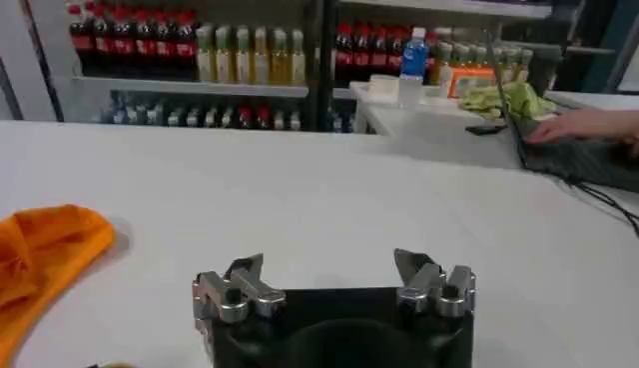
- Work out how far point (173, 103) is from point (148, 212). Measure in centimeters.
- 127.2 cm
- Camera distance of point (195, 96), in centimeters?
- 149.9 cm
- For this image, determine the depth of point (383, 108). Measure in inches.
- 36.0 in
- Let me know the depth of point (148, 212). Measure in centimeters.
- 39.2 cm
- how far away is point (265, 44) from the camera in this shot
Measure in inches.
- 50.2 in
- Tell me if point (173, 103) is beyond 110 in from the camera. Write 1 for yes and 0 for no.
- 0
